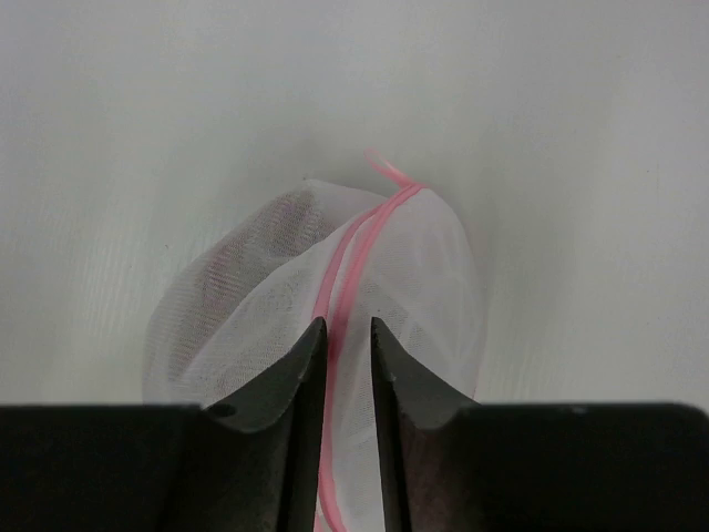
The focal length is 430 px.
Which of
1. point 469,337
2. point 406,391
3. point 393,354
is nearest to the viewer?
point 406,391

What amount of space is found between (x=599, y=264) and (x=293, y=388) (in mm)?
257

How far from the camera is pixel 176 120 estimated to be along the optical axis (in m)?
0.274

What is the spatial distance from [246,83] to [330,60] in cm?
5.6

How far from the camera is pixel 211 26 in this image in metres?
0.273

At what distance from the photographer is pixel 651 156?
0.277 meters

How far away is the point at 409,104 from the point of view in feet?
0.902

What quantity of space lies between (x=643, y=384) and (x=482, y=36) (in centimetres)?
24.8

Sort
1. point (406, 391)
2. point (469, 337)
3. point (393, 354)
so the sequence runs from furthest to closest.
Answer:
point (469, 337)
point (393, 354)
point (406, 391)

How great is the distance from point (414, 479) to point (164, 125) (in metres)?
0.280

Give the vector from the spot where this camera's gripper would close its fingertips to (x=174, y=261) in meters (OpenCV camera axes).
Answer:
(-0.111, -0.025, 0.126)

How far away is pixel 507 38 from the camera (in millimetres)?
275

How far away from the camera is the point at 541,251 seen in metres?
0.277

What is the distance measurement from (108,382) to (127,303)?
5.3cm

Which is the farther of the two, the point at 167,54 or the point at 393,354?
the point at 167,54

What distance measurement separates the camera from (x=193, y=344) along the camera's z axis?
270 mm

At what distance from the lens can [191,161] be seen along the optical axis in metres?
0.274

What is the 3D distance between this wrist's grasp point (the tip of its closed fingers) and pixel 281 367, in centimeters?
5.0

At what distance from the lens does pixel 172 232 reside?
0.275m

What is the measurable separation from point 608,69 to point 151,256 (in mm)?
317

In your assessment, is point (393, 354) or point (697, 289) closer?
point (393, 354)

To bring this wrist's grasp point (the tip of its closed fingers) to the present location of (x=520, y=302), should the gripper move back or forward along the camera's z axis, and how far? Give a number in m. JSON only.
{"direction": "forward", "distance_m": 0.128}

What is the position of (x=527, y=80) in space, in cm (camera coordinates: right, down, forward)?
(11.2, -12.0, 27.5)

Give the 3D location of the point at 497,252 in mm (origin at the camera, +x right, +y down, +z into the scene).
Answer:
(93, -10, 277)

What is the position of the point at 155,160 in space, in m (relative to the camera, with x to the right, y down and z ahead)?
(-0.125, -0.068, 0.274)

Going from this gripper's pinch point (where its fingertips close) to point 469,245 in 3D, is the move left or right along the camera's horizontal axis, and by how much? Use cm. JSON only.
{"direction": "right", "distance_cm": 7.6}
